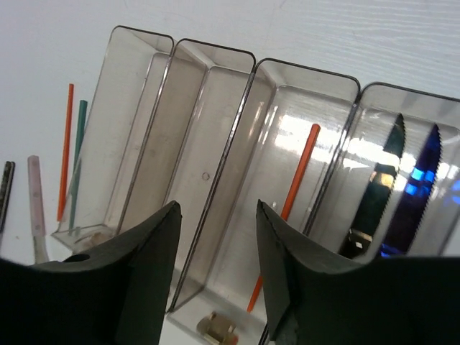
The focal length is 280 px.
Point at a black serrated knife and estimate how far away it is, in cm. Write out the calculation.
Pixel: (376, 197)
Edges: (368, 183), (390, 192)
Apparent size = sqrt((390 - 368)**2 + (192 - 183)**2) = 24 px
Actual size ~ 1.8 cm
Depth = focal length * actual size / apparent size = 280 * 1.8 / 24 = 21.0 cm
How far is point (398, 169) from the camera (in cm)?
22.6
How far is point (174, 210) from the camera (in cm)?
13.0
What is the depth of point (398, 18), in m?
0.228
